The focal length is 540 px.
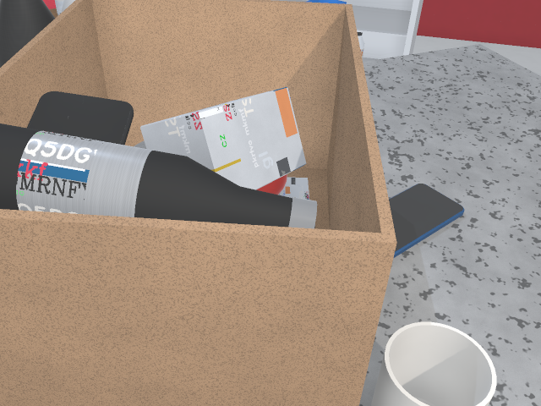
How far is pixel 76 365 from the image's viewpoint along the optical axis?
371 millimetres

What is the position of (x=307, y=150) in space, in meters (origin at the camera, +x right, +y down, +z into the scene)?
(0.048, -0.070, 0.714)

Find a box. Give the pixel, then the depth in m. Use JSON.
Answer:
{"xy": [236, 138], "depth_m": 0.412}

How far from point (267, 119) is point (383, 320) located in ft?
0.757

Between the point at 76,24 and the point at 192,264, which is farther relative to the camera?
the point at 76,24

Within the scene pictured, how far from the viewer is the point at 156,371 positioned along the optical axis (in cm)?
36.9

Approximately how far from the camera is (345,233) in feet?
0.957

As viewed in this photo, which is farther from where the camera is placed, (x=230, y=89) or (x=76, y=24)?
(x=230, y=89)

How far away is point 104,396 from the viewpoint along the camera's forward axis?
391 millimetres

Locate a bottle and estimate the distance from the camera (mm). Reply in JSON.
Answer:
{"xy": [129, 183], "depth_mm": 341}

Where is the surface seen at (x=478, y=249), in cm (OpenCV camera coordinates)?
(23.7, 5.3, 61.5)

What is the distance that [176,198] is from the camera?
1.122 feet

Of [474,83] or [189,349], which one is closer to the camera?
[189,349]

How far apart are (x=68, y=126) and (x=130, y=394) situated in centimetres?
21.2

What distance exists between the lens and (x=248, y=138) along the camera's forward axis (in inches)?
16.68

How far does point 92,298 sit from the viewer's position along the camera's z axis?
328 millimetres

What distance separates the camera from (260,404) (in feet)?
1.266

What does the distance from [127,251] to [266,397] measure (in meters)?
0.155

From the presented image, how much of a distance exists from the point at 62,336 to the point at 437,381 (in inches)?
11.39
